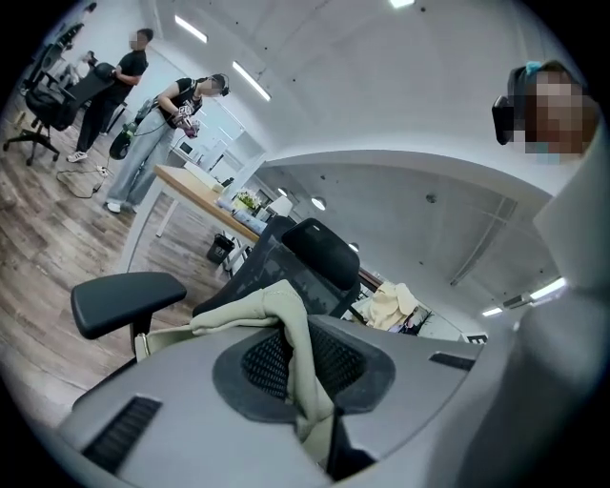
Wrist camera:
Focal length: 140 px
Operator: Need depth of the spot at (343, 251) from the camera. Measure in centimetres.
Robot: Roughly 59.2 centimetres.
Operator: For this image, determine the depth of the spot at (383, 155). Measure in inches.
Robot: The depth is 49.7 inches.
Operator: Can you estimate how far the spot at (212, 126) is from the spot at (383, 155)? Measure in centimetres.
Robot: About 423.2 centimetres apart.
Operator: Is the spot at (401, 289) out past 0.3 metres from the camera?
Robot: yes
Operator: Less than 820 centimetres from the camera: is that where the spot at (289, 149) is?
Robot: yes
